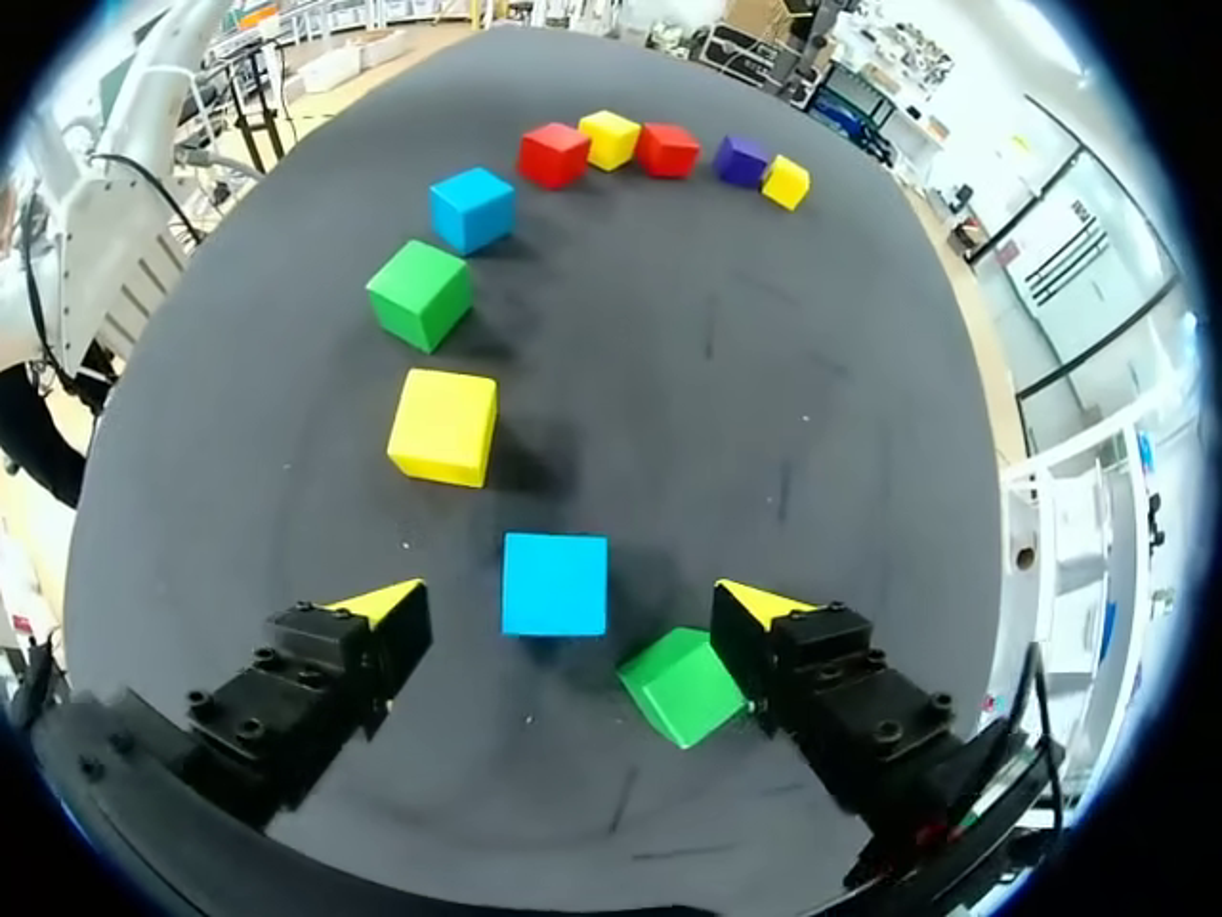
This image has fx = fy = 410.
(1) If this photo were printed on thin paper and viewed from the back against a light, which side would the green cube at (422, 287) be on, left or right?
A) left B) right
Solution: B) right
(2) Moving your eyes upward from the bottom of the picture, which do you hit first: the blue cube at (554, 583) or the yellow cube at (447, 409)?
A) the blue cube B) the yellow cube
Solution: A) the blue cube
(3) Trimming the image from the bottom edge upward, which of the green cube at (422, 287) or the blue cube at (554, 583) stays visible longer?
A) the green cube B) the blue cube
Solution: A) the green cube
